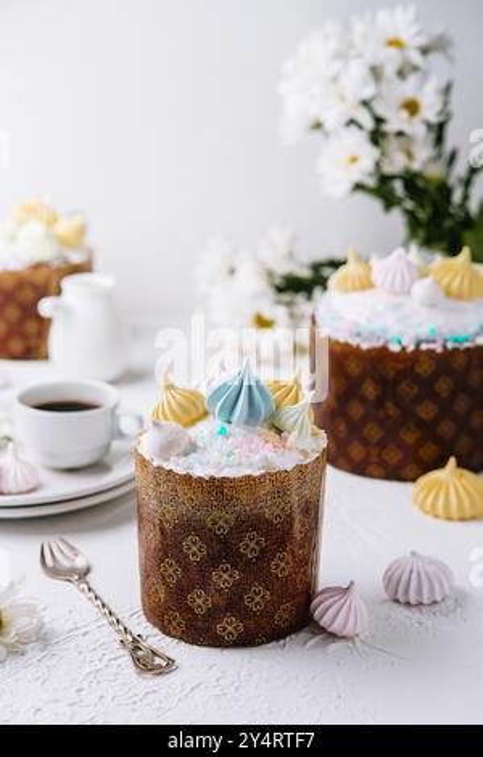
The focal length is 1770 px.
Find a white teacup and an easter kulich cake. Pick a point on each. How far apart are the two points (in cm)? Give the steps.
White teacup: at (70, 422), depth: about 98.4 cm
Easter kulich cake: at (229, 512), depth: about 81.3 cm
Difference across the image: about 9.7 cm
Depth difference = 98.4 - 81.3 = 17.1 cm
Distance = sqrt(difference across the image^2 + depth difference^2) = sqrt(9.7^2 + 17.1^2) = 19.7 cm
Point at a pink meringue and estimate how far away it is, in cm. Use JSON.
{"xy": [417, 580], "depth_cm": 87.6}
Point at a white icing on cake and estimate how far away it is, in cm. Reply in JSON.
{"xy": [234, 450], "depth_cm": 82.4}
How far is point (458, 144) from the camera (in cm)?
134.1
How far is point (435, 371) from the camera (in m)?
1.01
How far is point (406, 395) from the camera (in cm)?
101.2
